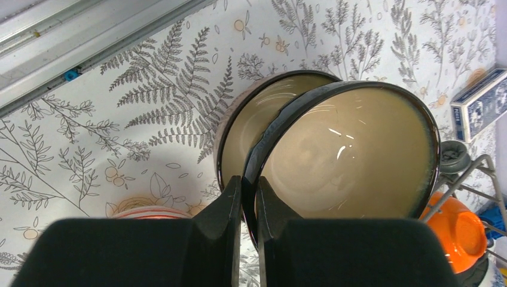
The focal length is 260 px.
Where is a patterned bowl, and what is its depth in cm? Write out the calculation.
Position in the image: (144, 212)
Edges: (121, 212), (185, 212)
Size in the image = 185 - 121 = 64 px
Real size: about 5.4 cm
Depth = focal length * real size / size in the image = 260 * 5.4 / 64 = 21.9 cm
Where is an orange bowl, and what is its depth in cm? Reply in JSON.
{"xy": [455, 223], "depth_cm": 30.3}
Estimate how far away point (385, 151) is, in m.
0.17
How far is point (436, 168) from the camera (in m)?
0.16
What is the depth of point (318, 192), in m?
0.18
